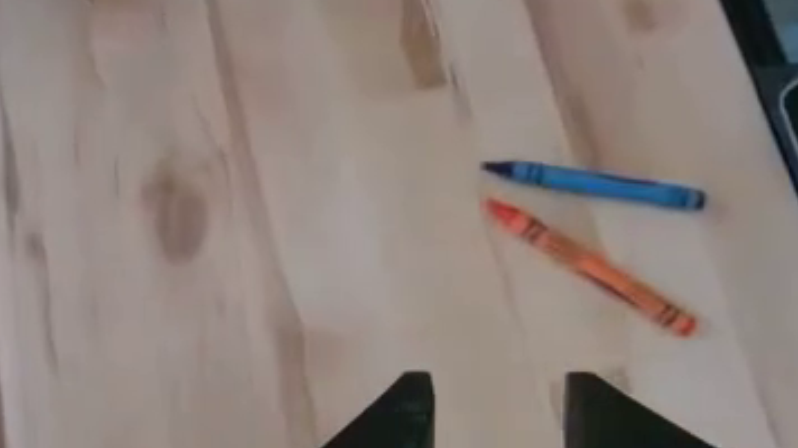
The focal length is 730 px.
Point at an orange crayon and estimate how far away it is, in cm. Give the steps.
Position in the image: (557, 245)
Edge pixels: (487, 200), (693, 331)
Span in the image = √((693 − 487)² + (331 − 200)²) = 244 px
True span ≈ 9.5 cm
Distance = focal length × true span / span in the image = 730 × 9.5 / 244 = 28.4 cm
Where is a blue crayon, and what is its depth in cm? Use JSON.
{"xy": [592, 184], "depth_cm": 28.9}
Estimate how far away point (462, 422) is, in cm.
25.9
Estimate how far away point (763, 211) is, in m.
0.305
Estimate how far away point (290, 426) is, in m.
0.249
